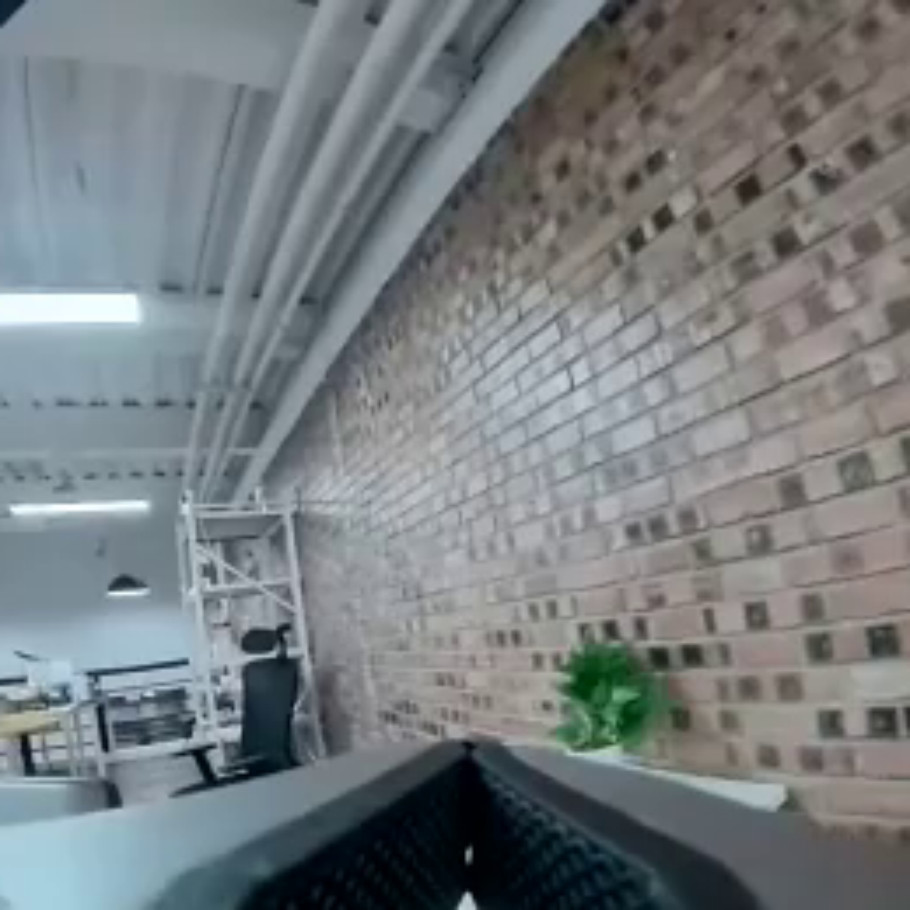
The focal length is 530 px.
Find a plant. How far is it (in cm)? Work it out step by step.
Location: (603, 694)
Endpoints: (561, 696), (663, 696)
Span in the image = 663 - 561 = 102 px
Physical span ≈ 18.3 cm
Depth = focal length * physical span / span in the image = 530 * 18.3 / 102 = 95.1 cm
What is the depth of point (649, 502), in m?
0.967
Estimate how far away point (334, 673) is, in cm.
259.8
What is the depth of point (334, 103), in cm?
167.7
